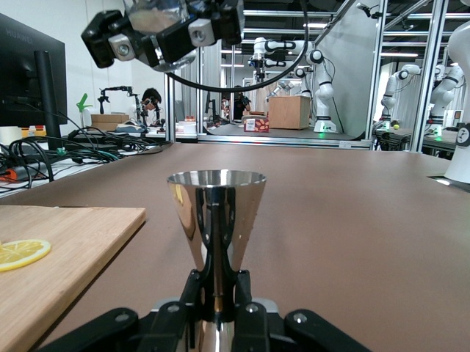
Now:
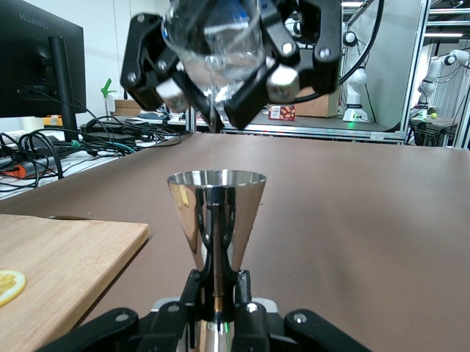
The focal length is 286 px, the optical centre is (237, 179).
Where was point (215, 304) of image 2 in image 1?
moved
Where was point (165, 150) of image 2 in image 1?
[148, 157]
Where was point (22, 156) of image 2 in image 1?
[12, 161]
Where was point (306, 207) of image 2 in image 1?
[281, 196]
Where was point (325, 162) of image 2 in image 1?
[297, 164]
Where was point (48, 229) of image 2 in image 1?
[56, 214]
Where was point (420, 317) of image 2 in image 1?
[369, 260]
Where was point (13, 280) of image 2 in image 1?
[40, 244]
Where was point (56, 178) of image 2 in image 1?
[47, 181]
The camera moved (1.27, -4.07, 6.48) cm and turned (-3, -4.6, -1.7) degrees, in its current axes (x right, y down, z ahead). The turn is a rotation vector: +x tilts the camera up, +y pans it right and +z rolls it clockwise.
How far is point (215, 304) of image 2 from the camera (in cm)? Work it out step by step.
Match in image 1: it moved, so can't triangulate
Estimated depth ~ 13.2 cm
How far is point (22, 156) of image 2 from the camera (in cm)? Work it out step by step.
Match in image 1: (12, 161)
Lens distortion: small
With the camera's turn undone = (12, 161) rotated by (3, 4.6, 1.7) degrees = (47, 141)
Parallax in x = 47 - 22 = 25 px
Pixels from centre = 47 - 237 = -190 px
Depth = (focal length * move right - pixels from centre * move ahead) / parallax = (286 * 1.27 - (-190) * 6.48) / 25 = (363.22 - (-1231.2)) / 25 = 1594.42 / 25 = 63.8 cm
